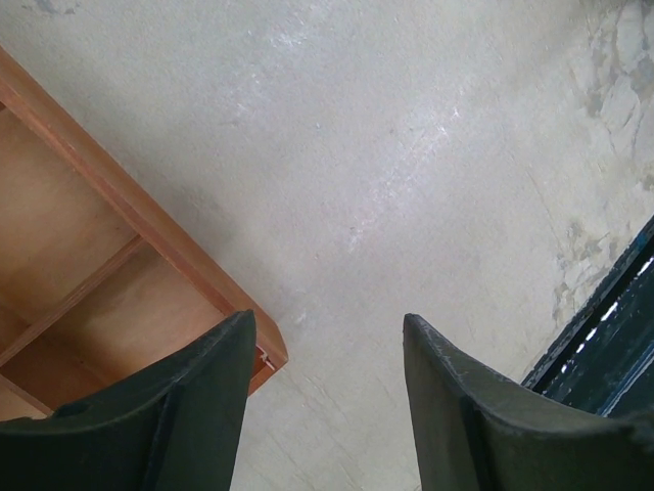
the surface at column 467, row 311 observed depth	30 cm
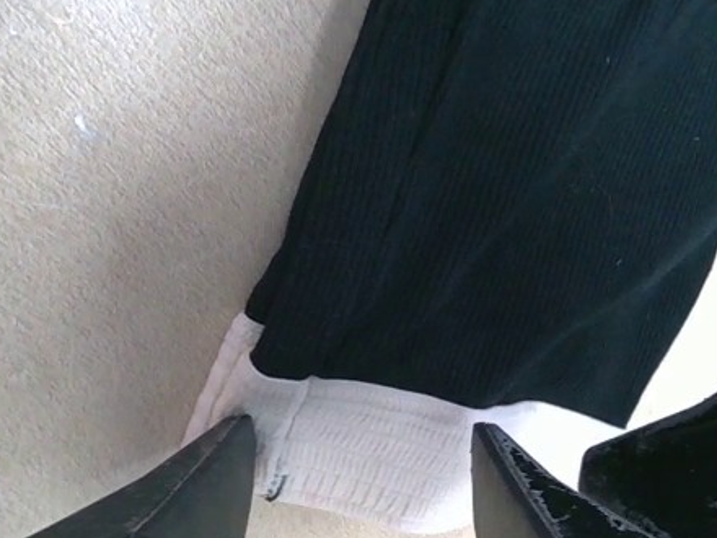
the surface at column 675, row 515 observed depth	12 cm
